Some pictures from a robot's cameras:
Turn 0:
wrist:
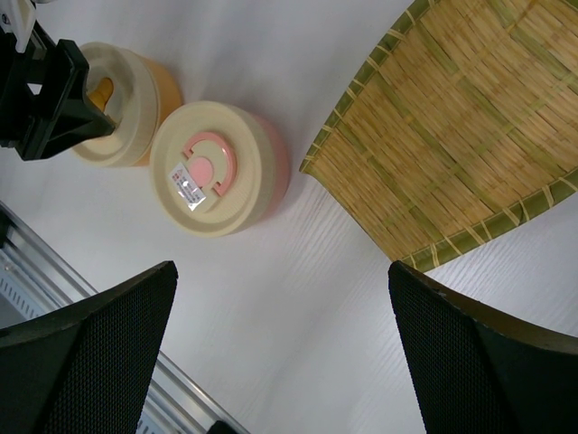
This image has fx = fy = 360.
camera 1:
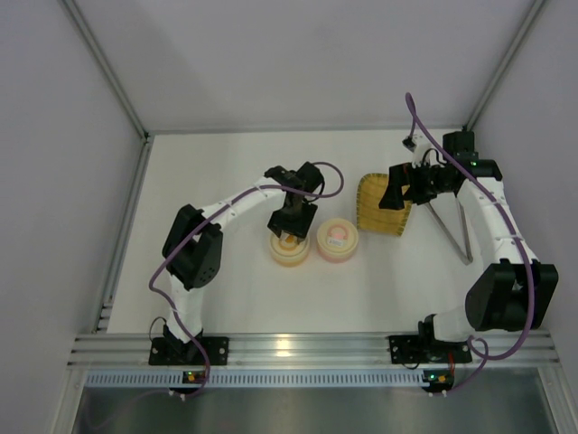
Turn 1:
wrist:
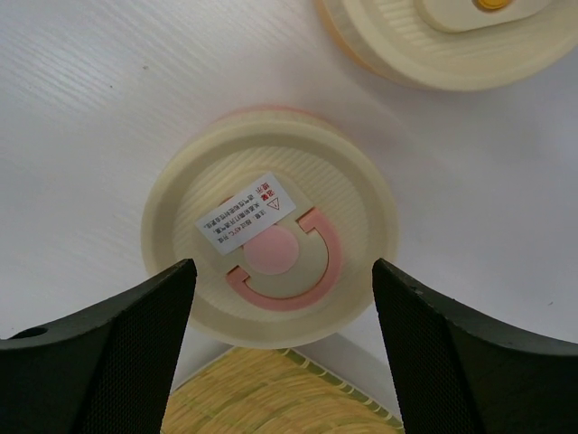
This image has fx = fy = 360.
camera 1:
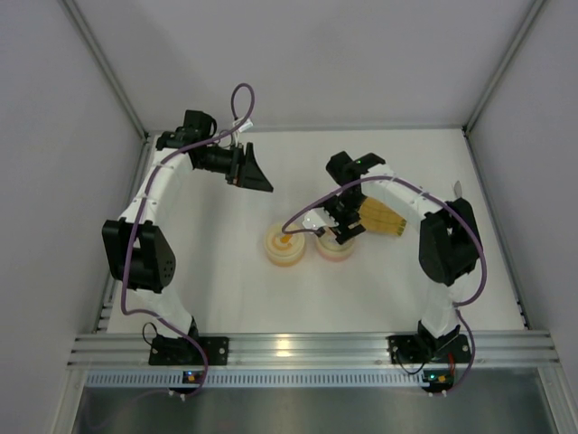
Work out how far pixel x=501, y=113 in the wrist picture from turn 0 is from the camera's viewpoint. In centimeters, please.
25.9 cm
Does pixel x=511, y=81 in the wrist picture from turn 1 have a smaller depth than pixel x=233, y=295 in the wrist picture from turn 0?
yes
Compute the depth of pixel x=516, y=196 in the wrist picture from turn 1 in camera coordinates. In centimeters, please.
22.6 cm
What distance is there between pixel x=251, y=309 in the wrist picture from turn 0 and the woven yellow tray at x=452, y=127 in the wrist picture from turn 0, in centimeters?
25.7 cm
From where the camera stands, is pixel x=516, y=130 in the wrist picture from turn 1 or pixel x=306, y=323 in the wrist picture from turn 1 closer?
pixel x=306, y=323 in the wrist picture from turn 1
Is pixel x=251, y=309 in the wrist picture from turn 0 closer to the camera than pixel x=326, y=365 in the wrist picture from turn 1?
no
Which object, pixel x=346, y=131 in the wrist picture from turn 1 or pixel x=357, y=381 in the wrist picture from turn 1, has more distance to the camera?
pixel x=357, y=381 in the wrist picture from turn 1
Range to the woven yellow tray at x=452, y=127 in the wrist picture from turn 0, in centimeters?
27.3 cm
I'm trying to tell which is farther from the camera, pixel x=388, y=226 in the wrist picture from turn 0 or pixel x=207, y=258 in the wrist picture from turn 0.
pixel x=207, y=258 in the wrist picture from turn 0
